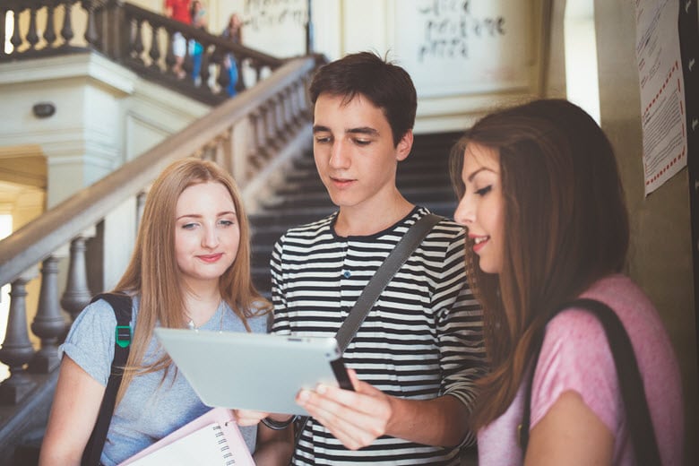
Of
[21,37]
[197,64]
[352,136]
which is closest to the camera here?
[352,136]

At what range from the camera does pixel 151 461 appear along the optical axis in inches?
46.7

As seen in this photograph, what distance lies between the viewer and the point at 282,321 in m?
1.37

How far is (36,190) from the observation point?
10.5 feet

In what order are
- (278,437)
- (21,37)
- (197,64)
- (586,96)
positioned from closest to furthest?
(278,437)
(586,96)
(21,37)
(197,64)

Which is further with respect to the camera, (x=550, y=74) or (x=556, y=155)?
(x=550, y=74)

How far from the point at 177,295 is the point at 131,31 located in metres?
4.87

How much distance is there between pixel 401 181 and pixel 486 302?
130 inches

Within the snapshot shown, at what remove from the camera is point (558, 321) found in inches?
26.3

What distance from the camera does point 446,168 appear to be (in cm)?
433

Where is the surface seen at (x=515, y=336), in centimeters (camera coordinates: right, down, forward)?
(23, 14, 77)

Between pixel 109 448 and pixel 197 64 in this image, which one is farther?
pixel 197 64

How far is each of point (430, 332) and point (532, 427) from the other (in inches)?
20.5

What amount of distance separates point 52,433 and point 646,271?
4.33 ft

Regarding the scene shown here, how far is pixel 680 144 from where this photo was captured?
2.64 feet

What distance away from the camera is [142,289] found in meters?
1.38

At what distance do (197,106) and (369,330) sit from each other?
4.97 metres

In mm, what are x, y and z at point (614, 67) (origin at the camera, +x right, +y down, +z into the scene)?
(635, -397, 1356)

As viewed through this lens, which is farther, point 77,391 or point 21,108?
point 21,108

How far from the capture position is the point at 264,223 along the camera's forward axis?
13.0 ft

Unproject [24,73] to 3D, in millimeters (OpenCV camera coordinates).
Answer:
(-1913, -937, 3330)

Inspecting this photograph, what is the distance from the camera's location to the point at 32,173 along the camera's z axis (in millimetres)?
3348

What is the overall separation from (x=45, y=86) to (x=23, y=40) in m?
0.44
